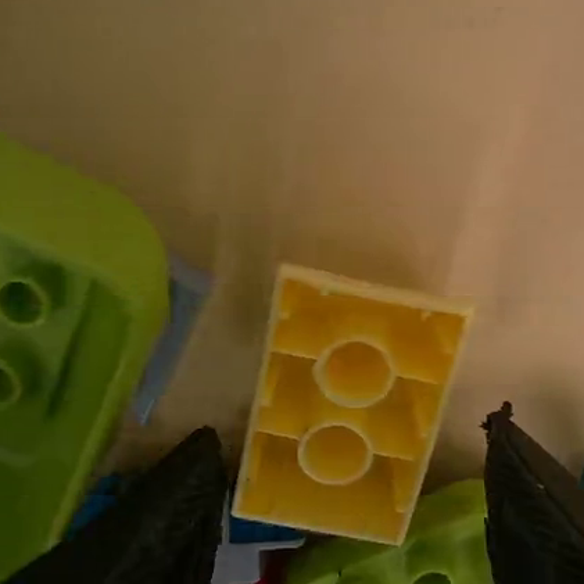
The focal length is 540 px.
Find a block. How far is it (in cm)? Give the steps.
Pixel: (362, 355)
Opposite edges: (259, 389), (438, 427)
Span in the image = sqrt((438 - 259)^2 + (427 - 389)^2) = 183 px
Real span: about 3.1 cm
Depth = focal length * real span / span in the image = 540 * 3.1 / 183 = 9.1 cm
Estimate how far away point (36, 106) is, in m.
0.100
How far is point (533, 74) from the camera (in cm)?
9.8
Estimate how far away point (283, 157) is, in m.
0.103
